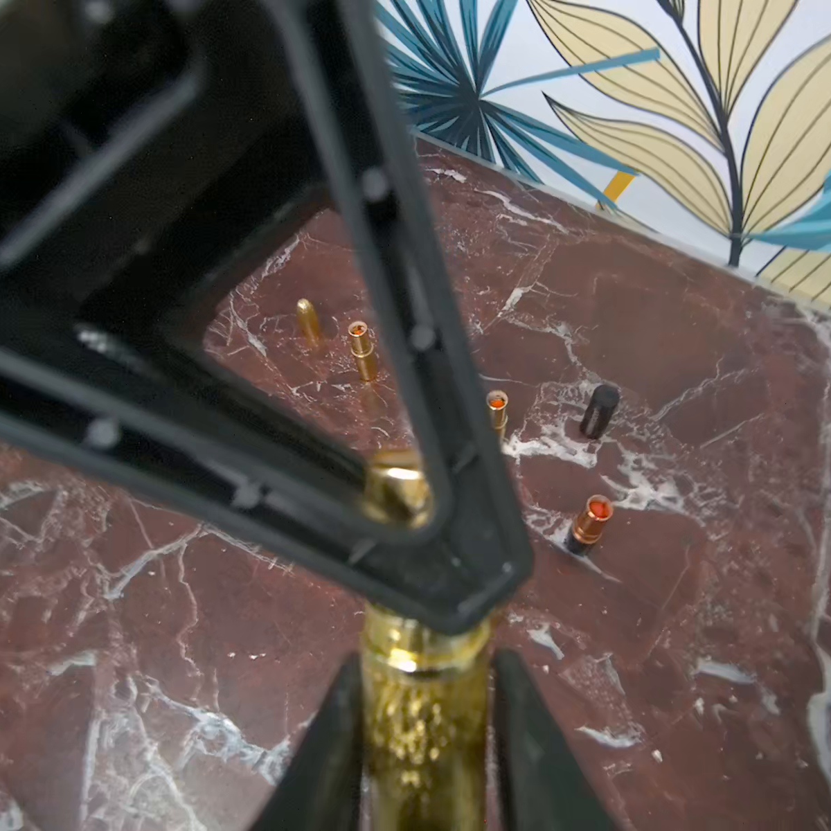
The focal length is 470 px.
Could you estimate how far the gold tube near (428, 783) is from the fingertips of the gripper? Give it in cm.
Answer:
2.4
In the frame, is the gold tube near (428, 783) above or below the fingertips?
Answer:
below
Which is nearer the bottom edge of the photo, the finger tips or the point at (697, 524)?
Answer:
the finger tips
